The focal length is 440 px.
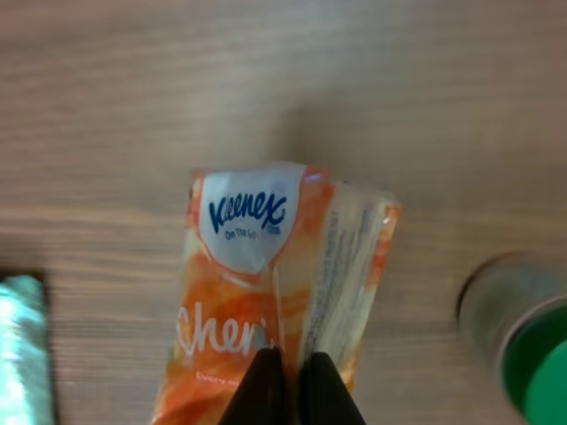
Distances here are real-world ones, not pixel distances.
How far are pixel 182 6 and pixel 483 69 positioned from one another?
6.27 inches

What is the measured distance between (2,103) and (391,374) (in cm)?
27.2

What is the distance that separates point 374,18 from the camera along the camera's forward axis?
22.2 centimetres

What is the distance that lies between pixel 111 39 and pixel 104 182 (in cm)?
7.5

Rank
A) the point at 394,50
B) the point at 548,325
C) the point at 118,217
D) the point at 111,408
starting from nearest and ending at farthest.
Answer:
the point at 548,325, the point at 394,50, the point at 118,217, the point at 111,408

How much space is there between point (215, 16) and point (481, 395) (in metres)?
0.273

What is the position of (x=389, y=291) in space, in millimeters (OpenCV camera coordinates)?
(63, 47, 257)

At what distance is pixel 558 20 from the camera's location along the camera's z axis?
0.218m

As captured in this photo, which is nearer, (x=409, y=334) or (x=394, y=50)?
(x=394, y=50)

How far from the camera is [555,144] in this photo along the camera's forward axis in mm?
233

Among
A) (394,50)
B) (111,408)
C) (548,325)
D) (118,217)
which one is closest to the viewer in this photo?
(548,325)

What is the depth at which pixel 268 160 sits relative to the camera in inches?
9.52

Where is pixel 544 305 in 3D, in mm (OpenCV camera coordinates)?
(121, 43, 197)

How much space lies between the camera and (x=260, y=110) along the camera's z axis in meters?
0.235

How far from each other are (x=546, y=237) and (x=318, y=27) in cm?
17.3

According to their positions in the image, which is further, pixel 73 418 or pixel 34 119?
pixel 73 418

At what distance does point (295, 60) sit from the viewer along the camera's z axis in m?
0.228

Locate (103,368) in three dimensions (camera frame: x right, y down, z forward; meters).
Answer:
(-0.113, 0.098, 0.278)

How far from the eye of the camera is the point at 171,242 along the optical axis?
255 millimetres

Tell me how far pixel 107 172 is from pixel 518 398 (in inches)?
9.18

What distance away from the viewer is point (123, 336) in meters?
0.272

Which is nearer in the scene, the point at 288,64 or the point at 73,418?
the point at 288,64

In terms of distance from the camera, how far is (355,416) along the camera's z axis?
2.54 inches
